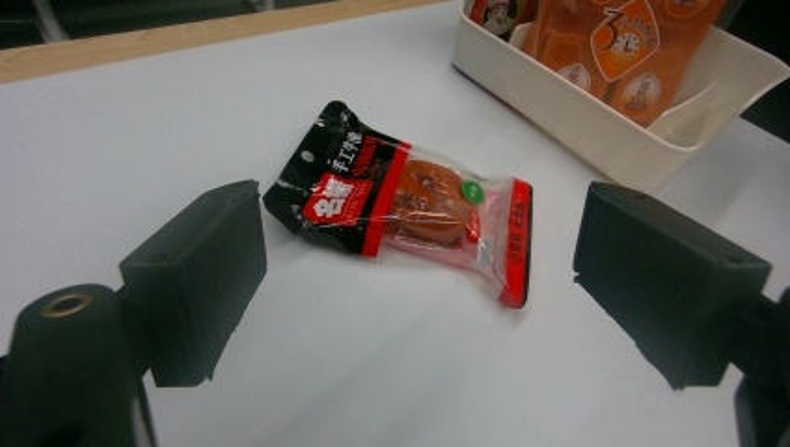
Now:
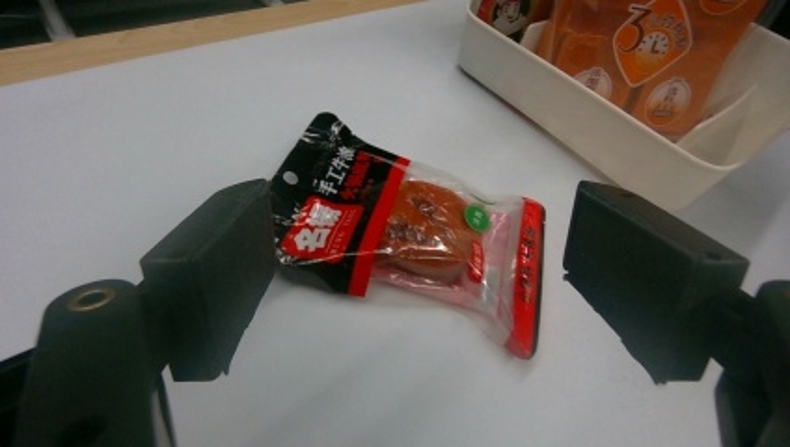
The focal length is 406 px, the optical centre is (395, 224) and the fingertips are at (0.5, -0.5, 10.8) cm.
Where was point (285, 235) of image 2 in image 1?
[305, 203]
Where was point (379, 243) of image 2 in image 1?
[388, 210]
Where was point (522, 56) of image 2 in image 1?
[511, 54]
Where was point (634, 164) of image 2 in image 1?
[611, 149]
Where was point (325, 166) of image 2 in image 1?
[337, 148]
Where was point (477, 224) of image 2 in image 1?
[473, 197]
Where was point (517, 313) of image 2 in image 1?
[509, 272]
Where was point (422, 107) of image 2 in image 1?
[420, 100]
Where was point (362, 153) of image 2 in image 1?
[369, 138]
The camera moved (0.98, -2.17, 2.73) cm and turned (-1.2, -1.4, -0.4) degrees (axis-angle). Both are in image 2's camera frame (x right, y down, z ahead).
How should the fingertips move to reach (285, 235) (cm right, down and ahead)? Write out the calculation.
Match in image 1: (305, 203)
Lens distortion: small
Corrected for the turn = (305, 203) rotated by (1.2, 1.4, 0.4) degrees = (315, 194)
Disparity in y = 194 - 235 = -41 px
Pixels from centre = 194 - 224 = -30 px
Depth = (focal length * move down - pixels from centre * move ahead) / disparity = (406 * (-2.17) - (-30) * 2.73) / (-41) = (-881.02 - (-81.9)) / (-41) = -799.12 / (-41) = 19.5 cm
Right of the camera = (x - centre x) * depth / focal length = (285 - 395) * 19.5 / 406 = -5.3 cm
Down from the camera = (y - centre y) * depth / focal length = (235 - 224) * 19.5 / 406 = 0.5 cm
From the fingertips = (right, down, depth) - fingertips = (-5.3, 0.5, 19.5) - (0.5, -0.5, 10.8) = (-5.8, 1.0, 8.7) cm
Is that point where the fingertips would close? no
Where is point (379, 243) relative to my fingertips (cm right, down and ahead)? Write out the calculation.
Match in image 1: (388, 210)
Lens distortion: small
Corrected for the turn = (388, 210) rotated by (1.2, 1.4, 0.4) degrees = (398, 201)
Disparity in y = 201 - 243 = -42 px
Pixels from centre = 201 - 224 = -23 px
Depth = (focal length * move down - pixels from centre * move ahead) / disparity = (406 * (-2.17) - (-23) * 2.73) / (-42) = (-881.02 - (-62.79)) / (-42) = -818.23 / (-42) = 19.5 cm
Right of the camera = (x - centre x) * depth / focal length = (379 - 395) * 19.5 / 406 = -0.8 cm
Down from the camera = (y - centre y) * depth / focal length = (243 - 224) * 19.5 / 406 = 0.9 cm
From the fingertips = (right, down, depth) - fingertips = (-0.8, 0.9, 19.5) - (0.5, -0.5, 10.8) = (-1.3, 1.4, 8.7) cm
Is that point where the fingertips would close? no
